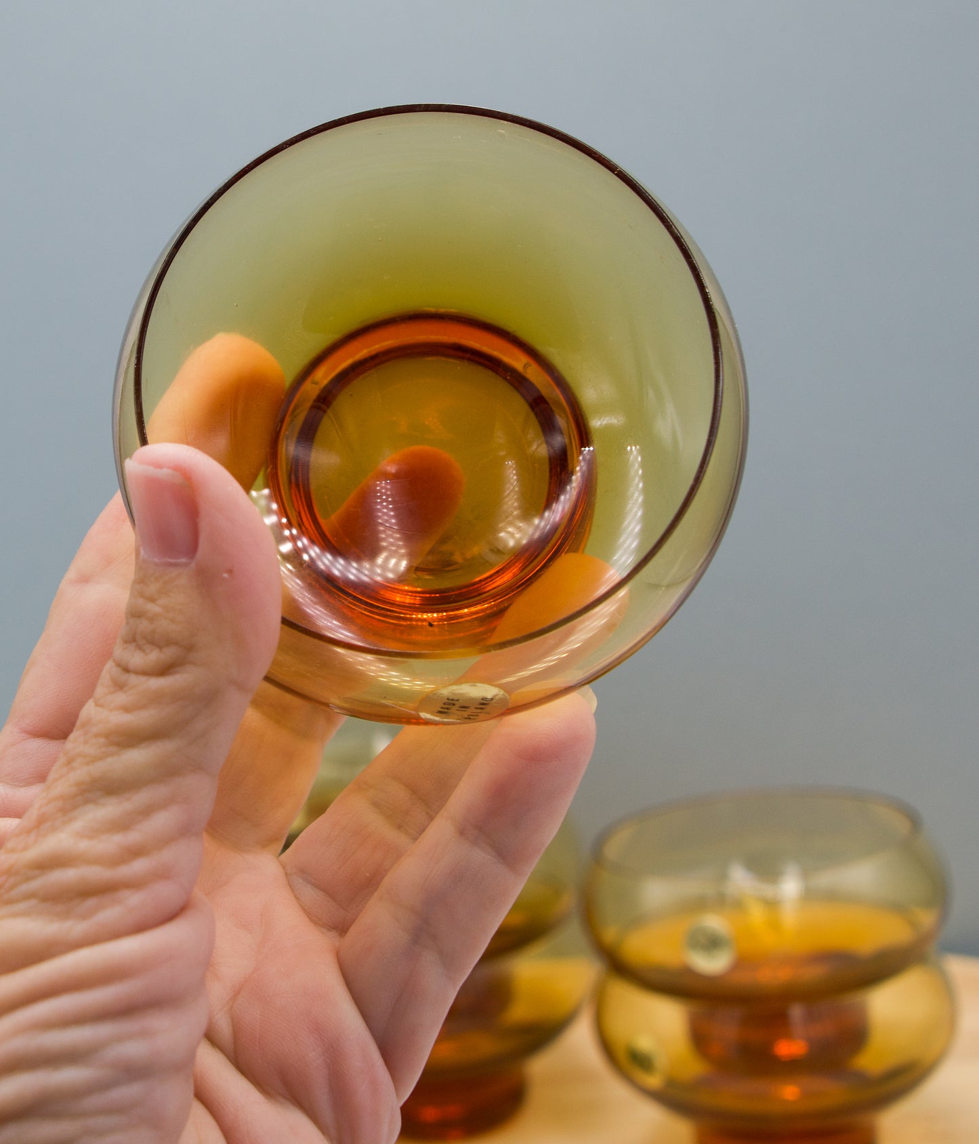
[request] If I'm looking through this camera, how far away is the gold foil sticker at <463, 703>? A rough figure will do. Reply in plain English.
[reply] The gold foil sticker at <463, 703> is at a depth of 26 cm.
